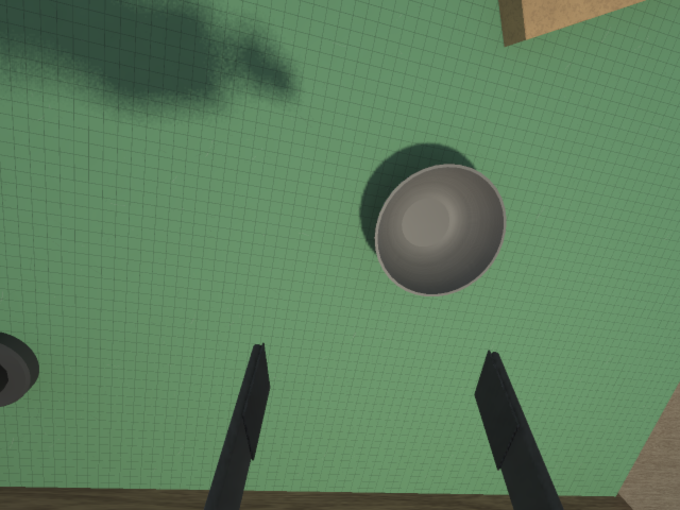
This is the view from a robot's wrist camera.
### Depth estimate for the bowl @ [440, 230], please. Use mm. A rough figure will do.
454 mm

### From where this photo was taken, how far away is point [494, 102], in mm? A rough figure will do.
418 mm

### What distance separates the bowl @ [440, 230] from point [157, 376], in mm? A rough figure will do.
389 mm

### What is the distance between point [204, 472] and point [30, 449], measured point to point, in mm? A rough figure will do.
214 mm

